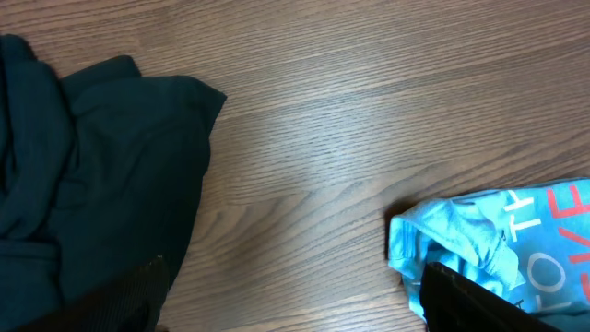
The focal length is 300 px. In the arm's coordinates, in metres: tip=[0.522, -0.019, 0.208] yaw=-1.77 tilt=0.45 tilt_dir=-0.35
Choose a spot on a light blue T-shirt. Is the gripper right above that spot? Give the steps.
Light blue T-shirt: pixel (507, 235)
Going straight down, the gripper lands at: (279, 197)
Offset right in the image: about 0.229 m
Offset up in the image: about -0.036 m
Image right, in the arm's axes = (cos(yaw), sin(yaw)) = (cos(-1.77), sin(-1.77)) = (-0.198, -0.980)
Image up, in the arm's axes = (-sin(yaw), cos(yaw)) = (0.980, -0.198)
Move = offset right * image right + offset up * image up = 0.229 * (-0.198, -0.980) + (-0.036) * (0.980, -0.198) = (-0.081, -0.217) m
New position = tip + move = (0.522, -0.019) + (-0.081, -0.217) = (0.441, -0.236) m
Distance to move = sqrt((-0.081)^2 + (-0.217)^2) = 0.232 m
Lined up (within 0.02 m)? 0.232 >= 0.02, so no
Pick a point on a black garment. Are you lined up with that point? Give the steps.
Black garment: pixel (105, 130)
Going straight down, the gripper lands at: (279, 197)
Offset right in the image: about -0.165 m
Offset up in the image: about 0.064 m
Image right, in the arm's axes = (cos(yaw), sin(yaw)) = (cos(-1.77), sin(-1.77)) = (-0.198, -0.980)
Image up, in the arm's axes = (-sin(yaw), cos(yaw)) = (0.980, -0.198)
Move = offset right * image right + offset up * image up = -0.165 * (-0.198, -0.980) + 0.064 * (0.980, -0.198) = (0.095, 0.149) m
New position = tip + move = (0.522, -0.019) + (0.095, 0.149) = (0.617, 0.130) m
Distance to move = sqrt(0.095^2 + 0.149^2) = 0.177 m
Lined up (within 0.02 m)? 0.177 >= 0.02, so no
